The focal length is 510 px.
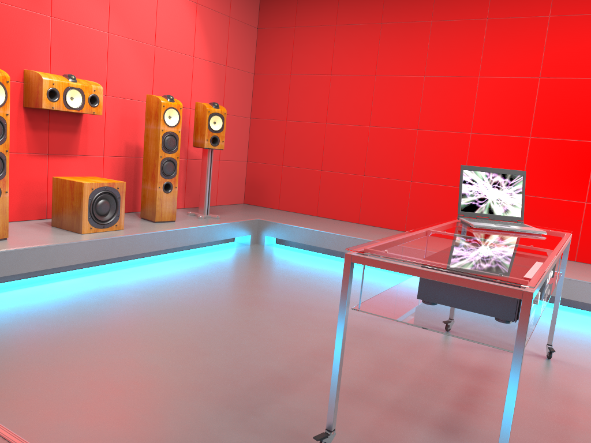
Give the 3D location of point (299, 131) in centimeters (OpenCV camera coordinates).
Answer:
(4, -99, 560)

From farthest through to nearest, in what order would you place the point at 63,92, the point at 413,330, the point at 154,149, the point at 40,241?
the point at 154,149 > the point at 63,92 > the point at 40,241 > the point at 413,330

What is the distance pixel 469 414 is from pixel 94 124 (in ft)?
11.6

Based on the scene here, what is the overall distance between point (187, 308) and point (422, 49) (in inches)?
133

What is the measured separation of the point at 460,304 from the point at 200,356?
1.21 m

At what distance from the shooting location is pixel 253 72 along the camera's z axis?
5.84m

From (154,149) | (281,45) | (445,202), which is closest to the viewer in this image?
(154,149)

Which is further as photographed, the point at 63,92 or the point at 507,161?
the point at 507,161

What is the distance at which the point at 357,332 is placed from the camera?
285 cm

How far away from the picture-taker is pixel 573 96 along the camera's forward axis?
4.21 meters

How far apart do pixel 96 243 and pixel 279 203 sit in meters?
2.67

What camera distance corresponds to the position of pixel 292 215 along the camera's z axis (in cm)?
548

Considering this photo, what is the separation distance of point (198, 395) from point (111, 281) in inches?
63.8

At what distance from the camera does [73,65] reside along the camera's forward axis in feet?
12.9

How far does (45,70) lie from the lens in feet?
12.3

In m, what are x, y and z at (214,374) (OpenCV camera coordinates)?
(-0.35, 0.65, 2.18)

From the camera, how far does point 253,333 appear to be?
269 centimetres

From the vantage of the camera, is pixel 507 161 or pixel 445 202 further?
pixel 445 202

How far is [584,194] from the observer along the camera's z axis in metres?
4.22

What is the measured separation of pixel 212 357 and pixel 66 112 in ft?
8.46

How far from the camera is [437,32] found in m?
4.74

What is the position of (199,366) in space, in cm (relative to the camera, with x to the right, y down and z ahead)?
(-42, 64, 225)

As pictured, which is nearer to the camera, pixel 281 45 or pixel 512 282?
pixel 512 282
